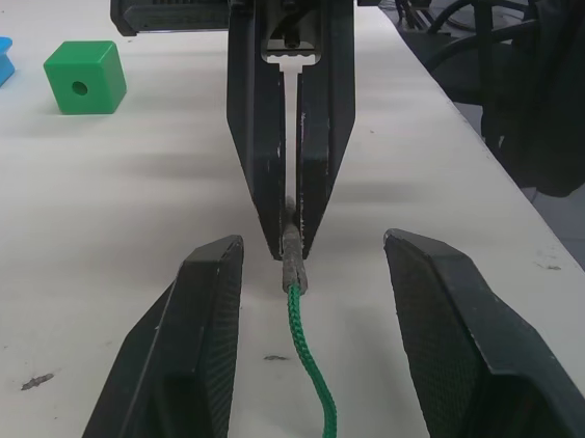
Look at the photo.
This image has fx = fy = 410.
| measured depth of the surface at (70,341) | 4.5 inches |
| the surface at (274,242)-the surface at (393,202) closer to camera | the surface at (274,242) |
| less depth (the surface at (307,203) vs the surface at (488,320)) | the surface at (488,320) |
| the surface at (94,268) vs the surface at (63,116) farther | the surface at (63,116) |
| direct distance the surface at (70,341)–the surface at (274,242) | 2.6 inches |
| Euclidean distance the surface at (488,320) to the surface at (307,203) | 2.1 inches |
